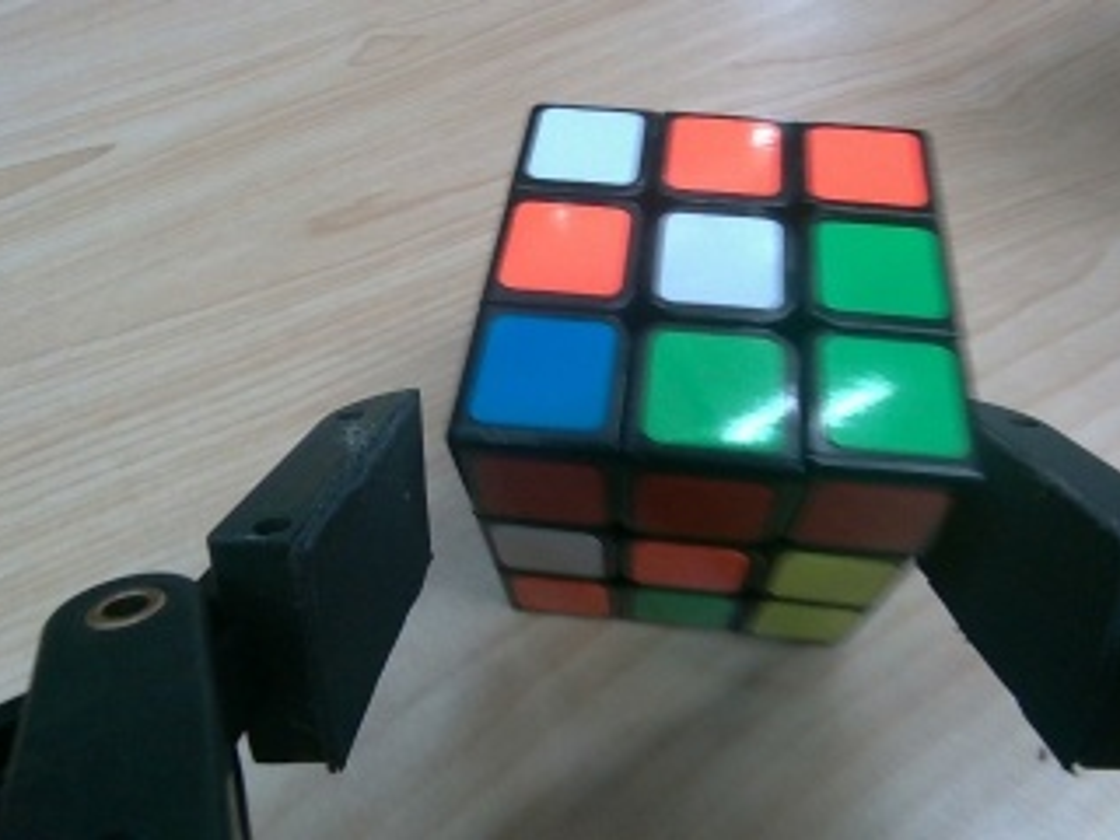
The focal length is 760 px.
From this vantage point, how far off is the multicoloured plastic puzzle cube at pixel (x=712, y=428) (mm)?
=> It's 79 millimeters away.
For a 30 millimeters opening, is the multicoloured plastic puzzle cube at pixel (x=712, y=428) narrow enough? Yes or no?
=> no
